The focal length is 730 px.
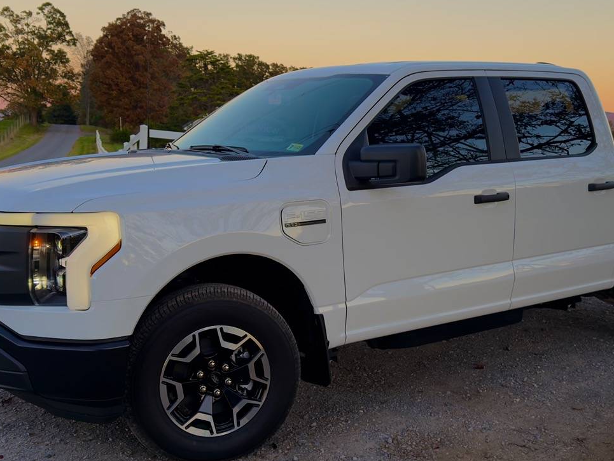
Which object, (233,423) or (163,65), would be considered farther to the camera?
(163,65)

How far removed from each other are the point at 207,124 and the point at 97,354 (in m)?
2.18

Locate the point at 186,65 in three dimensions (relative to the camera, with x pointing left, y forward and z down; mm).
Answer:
(7962, 48170, -10895)

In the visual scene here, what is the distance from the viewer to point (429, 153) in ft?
14.3

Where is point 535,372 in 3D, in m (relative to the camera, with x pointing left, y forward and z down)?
(-1.66, 5.27, 1.03)

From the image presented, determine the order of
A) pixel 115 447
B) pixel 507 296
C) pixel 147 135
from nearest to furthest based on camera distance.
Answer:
pixel 115 447, pixel 507 296, pixel 147 135

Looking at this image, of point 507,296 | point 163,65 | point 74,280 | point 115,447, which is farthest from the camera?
point 163,65

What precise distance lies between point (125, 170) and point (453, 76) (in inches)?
84.7

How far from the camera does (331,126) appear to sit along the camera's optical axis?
4161 millimetres

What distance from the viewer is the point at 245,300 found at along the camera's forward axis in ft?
12.2

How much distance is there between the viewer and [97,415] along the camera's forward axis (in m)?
3.49

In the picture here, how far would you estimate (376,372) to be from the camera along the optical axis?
5.19 metres

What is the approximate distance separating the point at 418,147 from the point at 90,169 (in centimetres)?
173

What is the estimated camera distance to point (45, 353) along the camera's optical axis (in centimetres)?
336

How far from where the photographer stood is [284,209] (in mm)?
3787

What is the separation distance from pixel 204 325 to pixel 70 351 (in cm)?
64

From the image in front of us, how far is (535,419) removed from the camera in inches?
175

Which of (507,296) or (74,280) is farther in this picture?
(507,296)

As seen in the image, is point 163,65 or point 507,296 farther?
point 163,65

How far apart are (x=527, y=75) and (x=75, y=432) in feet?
12.1

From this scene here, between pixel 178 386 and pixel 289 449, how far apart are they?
2.50 feet

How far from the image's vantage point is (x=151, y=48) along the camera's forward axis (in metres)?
50.7

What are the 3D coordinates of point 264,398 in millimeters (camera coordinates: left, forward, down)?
(223, 3833, 877)
